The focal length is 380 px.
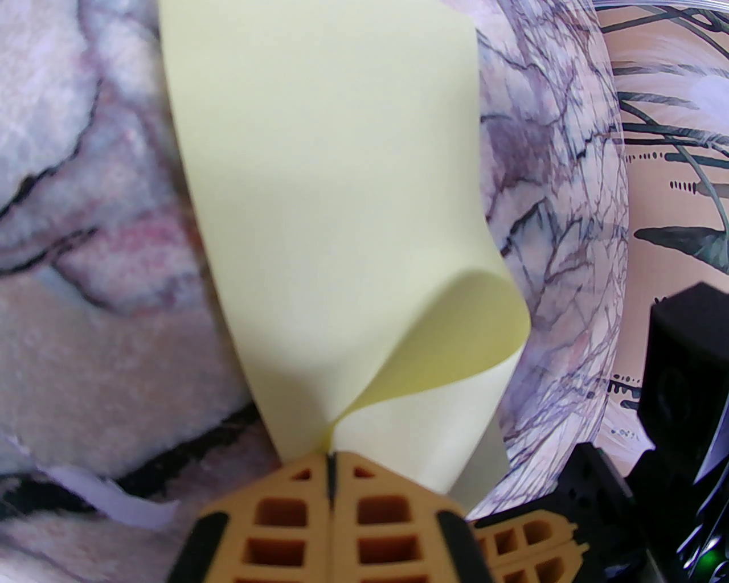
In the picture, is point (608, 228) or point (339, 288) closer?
point (339, 288)

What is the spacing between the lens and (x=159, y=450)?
6.6 centimetres

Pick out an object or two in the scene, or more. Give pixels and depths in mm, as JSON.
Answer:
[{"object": "small white scrap", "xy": [137, 506], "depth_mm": 63}]

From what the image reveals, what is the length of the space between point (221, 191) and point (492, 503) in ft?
0.76

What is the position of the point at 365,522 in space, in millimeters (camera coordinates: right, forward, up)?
(8, 71, -53)

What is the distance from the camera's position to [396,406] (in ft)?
0.30

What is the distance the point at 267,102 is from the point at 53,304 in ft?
0.18

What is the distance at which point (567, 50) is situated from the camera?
20.2 centimetres

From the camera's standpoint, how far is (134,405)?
2.45 inches

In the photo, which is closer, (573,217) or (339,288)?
(339,288)

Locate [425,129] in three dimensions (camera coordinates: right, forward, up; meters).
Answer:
(0.027, 0.099, 0.043)

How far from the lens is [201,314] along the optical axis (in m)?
0.07

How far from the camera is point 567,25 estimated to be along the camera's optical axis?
0.21 meters

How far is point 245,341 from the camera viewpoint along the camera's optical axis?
0.07 m

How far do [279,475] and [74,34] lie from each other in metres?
0.10

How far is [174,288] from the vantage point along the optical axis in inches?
2.59

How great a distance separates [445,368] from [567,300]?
16.7 centimetres

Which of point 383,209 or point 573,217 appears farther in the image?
point 573,217
